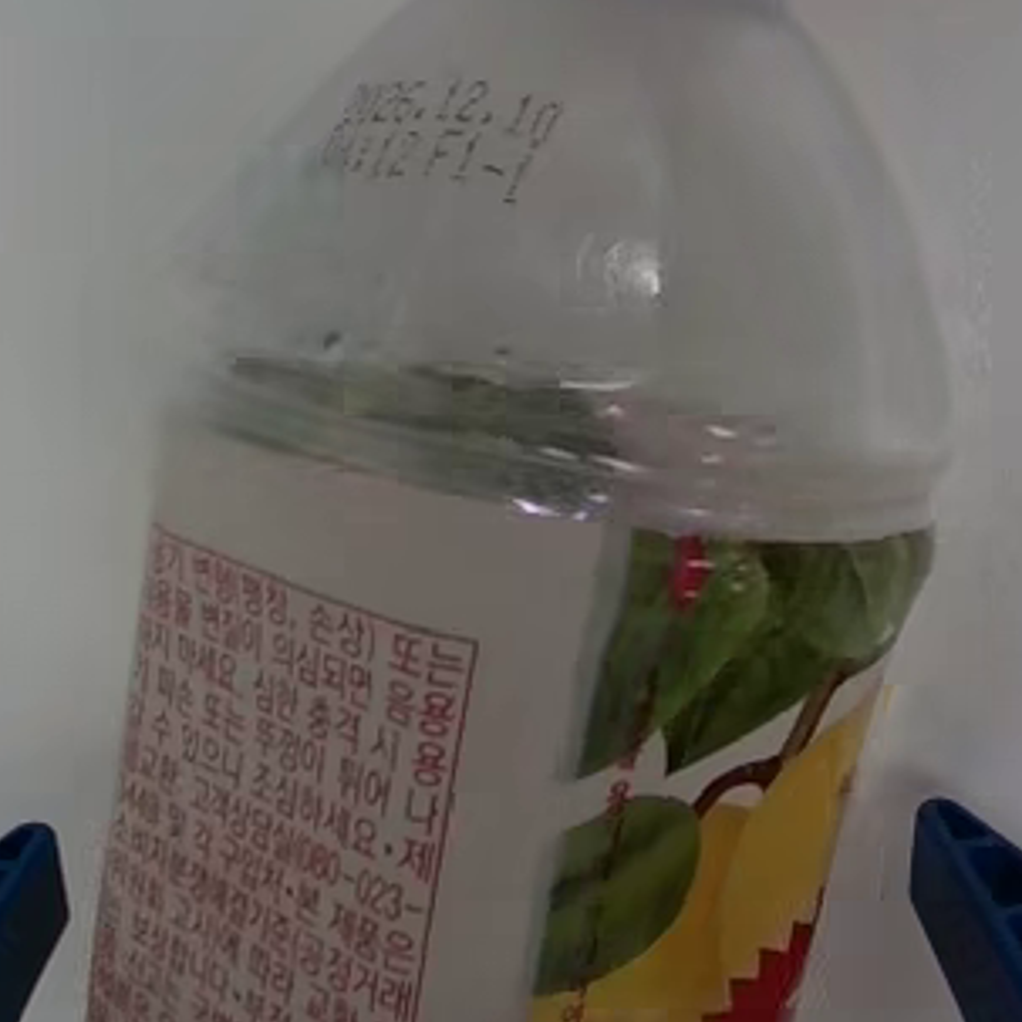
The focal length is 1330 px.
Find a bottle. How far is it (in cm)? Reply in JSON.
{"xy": [537, 541], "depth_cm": 8.8}
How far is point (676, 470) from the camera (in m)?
0.09
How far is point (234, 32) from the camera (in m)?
0.15
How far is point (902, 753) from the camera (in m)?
0.13
